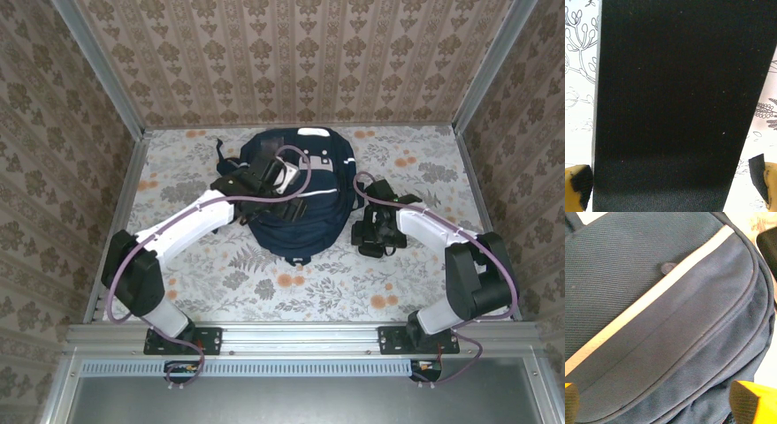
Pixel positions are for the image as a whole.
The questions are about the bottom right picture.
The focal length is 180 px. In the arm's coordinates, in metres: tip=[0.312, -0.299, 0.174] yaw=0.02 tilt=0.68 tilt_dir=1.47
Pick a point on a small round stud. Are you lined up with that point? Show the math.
Small round stud: at (668, 268)
Where the gripper would land if lowered straight down: (647, 382)
Error right in the picture ≈ 0.020 m
Error up in the picture ≈ 0.099 m
Picture right, in the arm's axes = (cos(yaw), sin(yaw)) = (cos(0.02), sin(0.02)) = (1.000, 0.020)
Picture up, in the arm's axes = (-sin(yaw), cos(yaw)) = (-0.020, 1.000)
Move = error right × picture right + error up × picture up = 0.020 × (1.000, 0.020) + 0.099 × (-0.020, 1.000) = (0.018, 0.099) m
New position = tip + move = (0.312, -0.299) + (0.018, 0.099) = (0.330, -0.200) m
Length of the move = √(0.018² + 0.099²) = 0.101 m
Lined up (within 0.02 m)? 0.101 ≥ 0.02, so no
